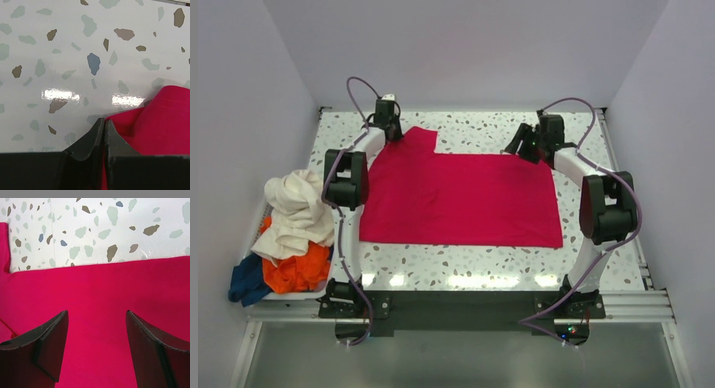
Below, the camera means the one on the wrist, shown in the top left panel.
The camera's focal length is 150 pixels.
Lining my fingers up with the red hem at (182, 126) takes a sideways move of 77 mm right.
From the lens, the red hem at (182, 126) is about 153 mm away.
